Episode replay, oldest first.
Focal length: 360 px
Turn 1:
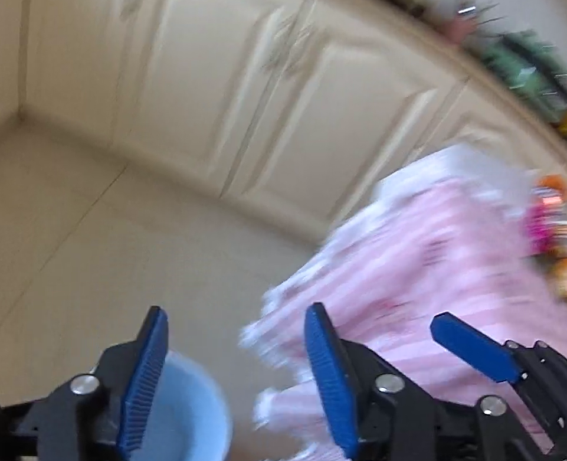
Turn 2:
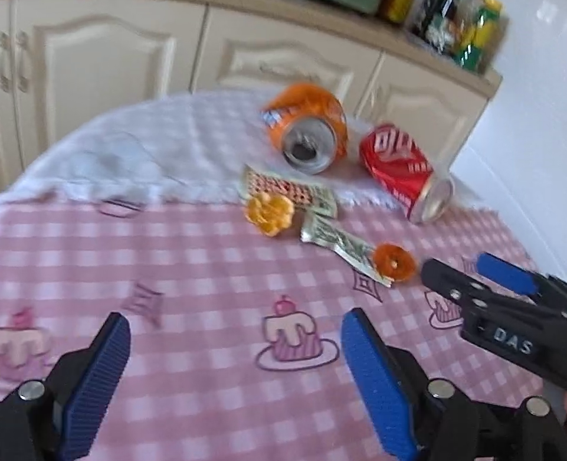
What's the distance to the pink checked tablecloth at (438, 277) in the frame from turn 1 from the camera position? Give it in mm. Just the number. 285
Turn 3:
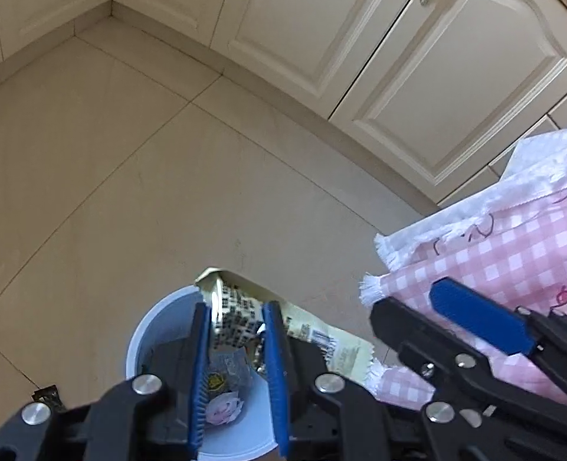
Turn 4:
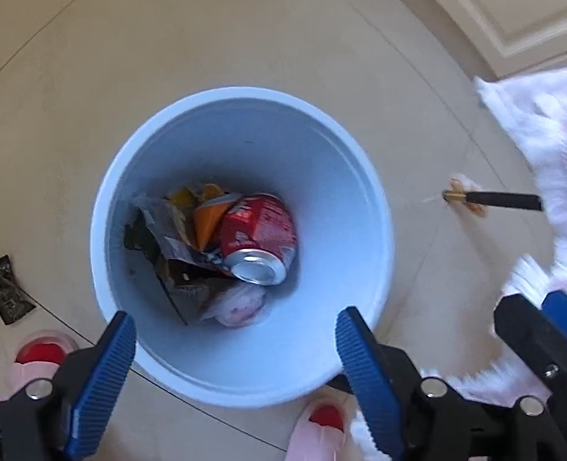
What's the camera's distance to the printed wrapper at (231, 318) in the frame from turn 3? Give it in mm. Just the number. 115
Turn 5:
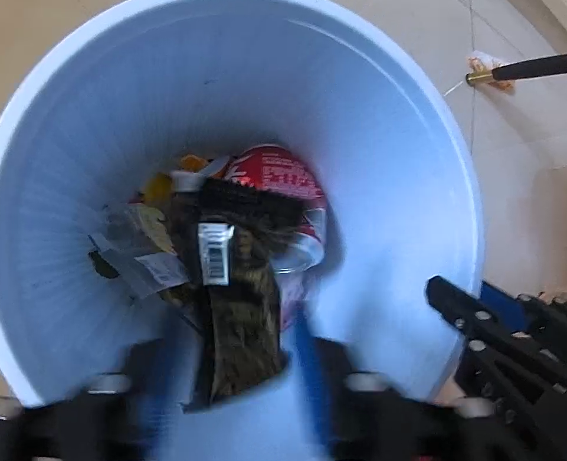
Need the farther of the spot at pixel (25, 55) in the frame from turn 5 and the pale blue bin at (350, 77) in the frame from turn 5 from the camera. spot at pixel (25, 55) in the frame from turn 5
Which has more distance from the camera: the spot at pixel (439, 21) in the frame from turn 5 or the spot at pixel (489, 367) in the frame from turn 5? spot at pixel (439, 21) in the frame from turn 5
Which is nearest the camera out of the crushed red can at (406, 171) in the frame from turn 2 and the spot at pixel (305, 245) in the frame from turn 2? spot at pixel (305, 245) in the frame from turn 2
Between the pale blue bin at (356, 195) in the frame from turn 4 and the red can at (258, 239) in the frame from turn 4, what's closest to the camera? pale blue bin
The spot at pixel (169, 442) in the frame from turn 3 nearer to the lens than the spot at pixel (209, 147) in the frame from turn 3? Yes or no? yes
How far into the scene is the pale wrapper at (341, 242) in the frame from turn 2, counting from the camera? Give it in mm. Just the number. 281
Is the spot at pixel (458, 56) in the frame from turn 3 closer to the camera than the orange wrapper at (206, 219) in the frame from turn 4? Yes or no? no
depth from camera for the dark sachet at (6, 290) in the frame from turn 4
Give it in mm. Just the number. 368
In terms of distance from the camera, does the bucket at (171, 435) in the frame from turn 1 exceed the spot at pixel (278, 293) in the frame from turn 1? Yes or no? yes
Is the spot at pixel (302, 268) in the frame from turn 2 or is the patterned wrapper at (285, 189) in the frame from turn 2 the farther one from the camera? patterned wrapper at (285, 189) in the frame from turn 2
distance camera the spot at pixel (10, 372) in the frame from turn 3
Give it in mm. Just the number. 505
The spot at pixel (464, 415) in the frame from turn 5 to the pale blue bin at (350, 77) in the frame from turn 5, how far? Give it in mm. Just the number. 157
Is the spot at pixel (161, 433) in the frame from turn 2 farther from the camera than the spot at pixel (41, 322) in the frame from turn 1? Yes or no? no
